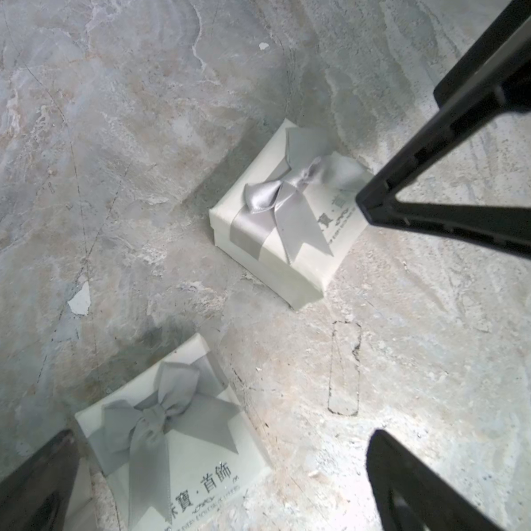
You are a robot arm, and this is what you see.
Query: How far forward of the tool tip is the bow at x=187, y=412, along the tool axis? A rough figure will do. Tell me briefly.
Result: Around 40mm to go.
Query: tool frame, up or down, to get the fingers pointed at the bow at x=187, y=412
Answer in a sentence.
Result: Shift down.
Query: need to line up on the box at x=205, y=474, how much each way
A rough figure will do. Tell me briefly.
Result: 8mm to the left and 58mm down, roughly.
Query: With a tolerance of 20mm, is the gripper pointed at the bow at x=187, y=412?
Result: No
